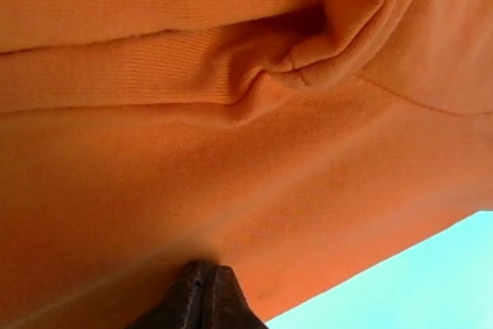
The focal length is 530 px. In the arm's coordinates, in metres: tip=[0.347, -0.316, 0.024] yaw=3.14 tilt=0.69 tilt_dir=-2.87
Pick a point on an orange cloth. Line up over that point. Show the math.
Orange cloth: at (77, 92)
Where the gripper would land: (209, 276)
Error right in the picture: about -0.028 m
Error up in the picture: about 0.068 m
Picture right, in the arm's axes = (cos(yaw), sin(yaw)) = (cos(3.14), sin(3.14)) = (-1.000, 0.002)
Picture up, in the arm's axes = (-sin(yaw), cos(yaw)) = (-0.002, -1.000)
Move = error right * picture right + error up * picture up = -0.028 * (-1.000, 0.002) + 0.068 * (-0.002, -1.000) = (0.028, -0.068) m
Goal = tip + move = (0.347, -0.316) + (0.028, -0.068) = (0.375, -0.384) m
Length of the move = sqrt(0.028^2 + (-0.068)^2) = 0.074 m
Lined up before the move (within 0.02 m)? 0.074 >= 0.02, so no
